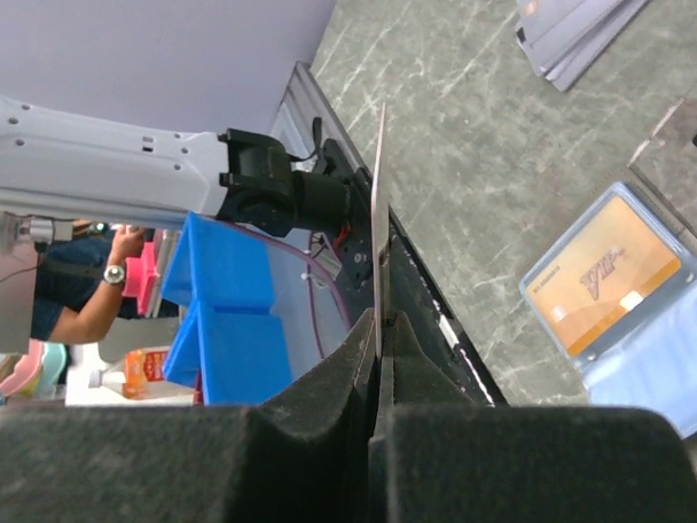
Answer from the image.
Q1. Would you say pixel (670, 397) is behind pixel (338, 260), depth-wise, from the camera's view? Reply YES or NO.
A1. NO

Q2. How far into the scene is pixel (85, 333), counting from the camera?
A2. 62.2 in

Q3. Pixel (422, 267) — depth?
A3. 17.8 in

Q4. how far away is pixel (79, 273) from the camera in this shot
A4. 62.0 in

Q5. Estimate the camera's range to pixel (532, 141).
A5. 13.6 in

Q6. what depth is pixel (535, 123) at
A6. 13.6 in

Q7. How far is pixel (338, 260) to pixel (535, 123)?
A7. 11.2 in

Q8. If you measured straight from pixel (670, 397) to pixel (532, 141) with a ruler, what would you get?
A8. 7.7 in

